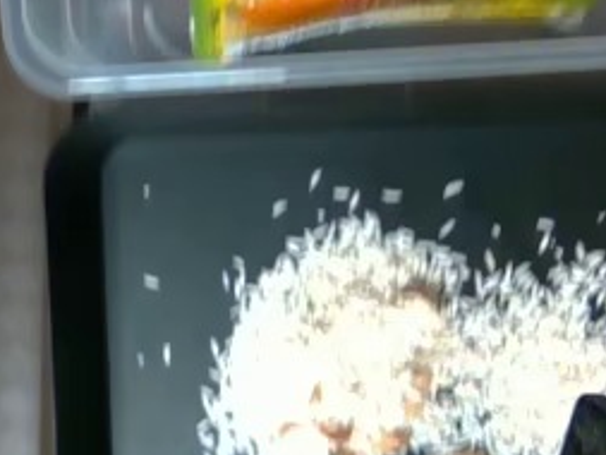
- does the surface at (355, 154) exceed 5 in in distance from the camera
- yep
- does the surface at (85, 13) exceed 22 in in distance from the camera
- nope
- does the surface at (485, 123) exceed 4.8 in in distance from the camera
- yep
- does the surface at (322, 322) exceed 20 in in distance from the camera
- nope
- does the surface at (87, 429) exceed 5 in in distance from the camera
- yep
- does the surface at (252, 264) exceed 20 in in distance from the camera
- nope
